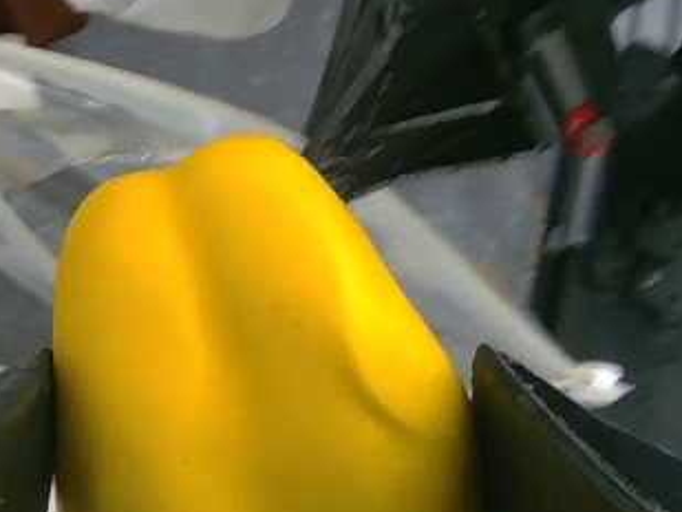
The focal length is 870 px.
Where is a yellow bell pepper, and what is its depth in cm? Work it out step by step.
Location: (272, 484)
Endpoints: (57, 485), (438, 342)
Apparent span = √((438 − 57)² + (485 − 342)²) = 407 px
True span ≈ 6.3 cm
Depth = focal length × true span / apparent span = 870 × 6.3 / 407 = 13.5 cm
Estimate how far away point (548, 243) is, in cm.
53.3
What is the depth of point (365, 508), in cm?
12.0
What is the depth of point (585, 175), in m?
0.55
